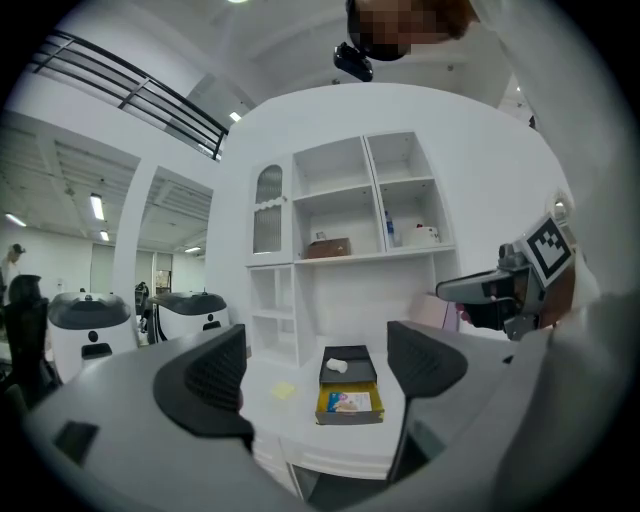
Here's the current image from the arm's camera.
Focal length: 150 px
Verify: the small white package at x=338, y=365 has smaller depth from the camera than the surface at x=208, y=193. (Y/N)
Y
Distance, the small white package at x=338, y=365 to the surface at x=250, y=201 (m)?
Estimated: 0.956 metres.
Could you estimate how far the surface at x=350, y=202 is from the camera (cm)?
It's roughly 79.5 centimetres from the lens.
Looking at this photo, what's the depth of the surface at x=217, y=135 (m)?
Estimated at 1.905 metres.
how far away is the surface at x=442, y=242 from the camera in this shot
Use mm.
I'd say 554 millimetres.
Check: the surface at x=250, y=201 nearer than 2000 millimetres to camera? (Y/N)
Y
